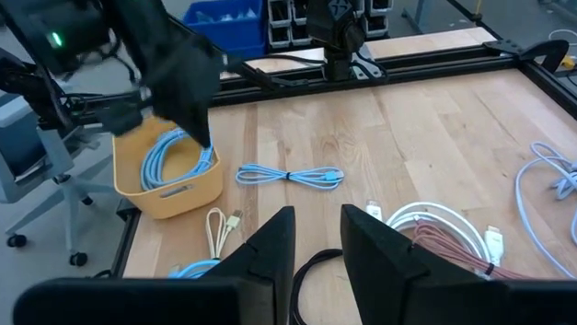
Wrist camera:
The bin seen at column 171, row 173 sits 19.8 inches from the camera.
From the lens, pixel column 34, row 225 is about 59.0 inches away.
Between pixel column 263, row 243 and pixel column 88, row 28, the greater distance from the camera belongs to pixel column 88, row 28.
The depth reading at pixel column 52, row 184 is 62.9 inches.
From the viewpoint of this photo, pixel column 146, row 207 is 15.9 inches away.
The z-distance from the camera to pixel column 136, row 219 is 17.9 inches.
